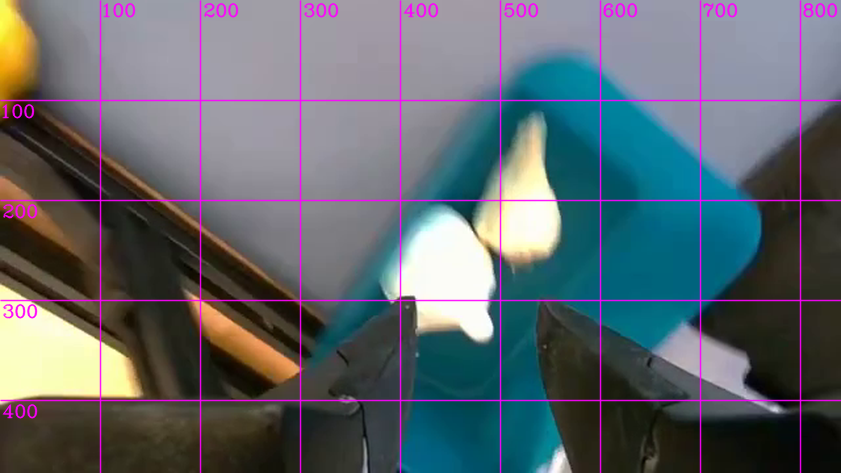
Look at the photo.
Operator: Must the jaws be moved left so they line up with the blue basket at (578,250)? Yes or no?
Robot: no
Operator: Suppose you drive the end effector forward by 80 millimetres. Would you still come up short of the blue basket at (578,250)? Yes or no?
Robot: yes
